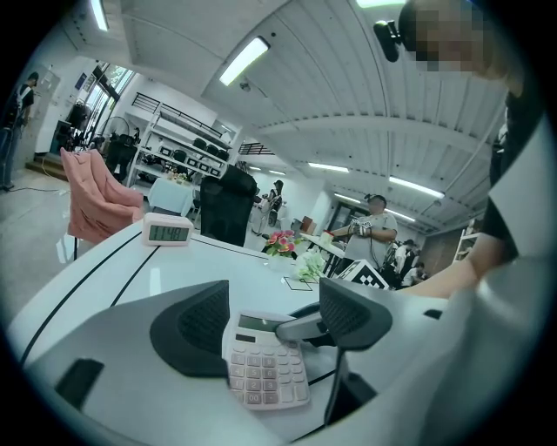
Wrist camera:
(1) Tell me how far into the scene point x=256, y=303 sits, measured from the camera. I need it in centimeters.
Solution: Around 27.6 centimeters.
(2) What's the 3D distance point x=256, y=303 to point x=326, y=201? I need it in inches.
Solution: About 186.2 inches.
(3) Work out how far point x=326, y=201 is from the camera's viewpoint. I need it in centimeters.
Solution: 454.5 centimeters or so.
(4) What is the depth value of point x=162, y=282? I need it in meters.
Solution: I'd estimate 0.200 meters.
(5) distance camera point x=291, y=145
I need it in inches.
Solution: The camera is 145.3 inches from point x=291, y=145.
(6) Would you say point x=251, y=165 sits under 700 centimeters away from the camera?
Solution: yes
